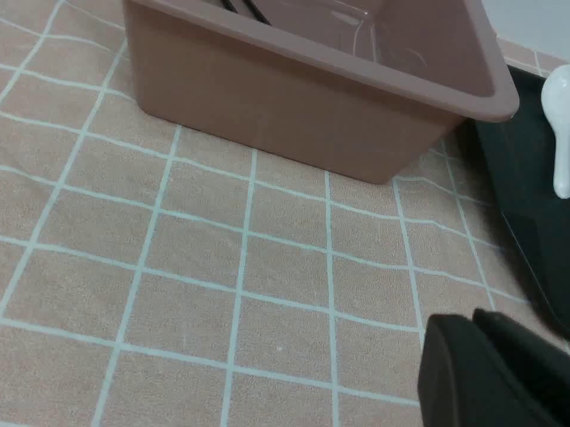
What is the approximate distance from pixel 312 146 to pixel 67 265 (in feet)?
0.485

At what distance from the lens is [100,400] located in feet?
0.650

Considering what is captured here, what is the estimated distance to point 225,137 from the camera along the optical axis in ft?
1.020

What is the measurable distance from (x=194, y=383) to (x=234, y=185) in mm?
116

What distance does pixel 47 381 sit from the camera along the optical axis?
0.196 m

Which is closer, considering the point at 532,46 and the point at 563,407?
the point at 563,407

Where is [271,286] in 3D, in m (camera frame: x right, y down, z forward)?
(-0.007, 0.036, 0.259)

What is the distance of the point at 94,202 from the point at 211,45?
0.306ft

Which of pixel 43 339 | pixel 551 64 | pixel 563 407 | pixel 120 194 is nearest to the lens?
pixel 563 407

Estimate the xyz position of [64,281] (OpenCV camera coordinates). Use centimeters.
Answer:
(-9.3, 2.9, 22.4)

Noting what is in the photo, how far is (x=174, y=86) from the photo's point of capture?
280 millimetres

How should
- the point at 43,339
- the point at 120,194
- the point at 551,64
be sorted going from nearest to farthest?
the point at 43,339 → the point at 120,194 → the point at 551,64

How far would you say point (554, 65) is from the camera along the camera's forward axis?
56.5 cm

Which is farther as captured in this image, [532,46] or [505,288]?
[532,46]

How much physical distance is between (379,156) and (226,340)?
0.139 m

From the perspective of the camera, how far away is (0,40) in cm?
30.6

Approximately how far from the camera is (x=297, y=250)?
11.04 inches

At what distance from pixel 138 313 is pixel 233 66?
12.5 cm

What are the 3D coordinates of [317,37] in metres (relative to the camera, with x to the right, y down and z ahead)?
(0.027, -0.147, 0.451)

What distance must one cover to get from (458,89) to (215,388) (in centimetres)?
22.1

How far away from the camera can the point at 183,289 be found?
9.50 inches

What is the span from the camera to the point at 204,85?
0.903ft

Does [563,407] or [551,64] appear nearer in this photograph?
[563,407]
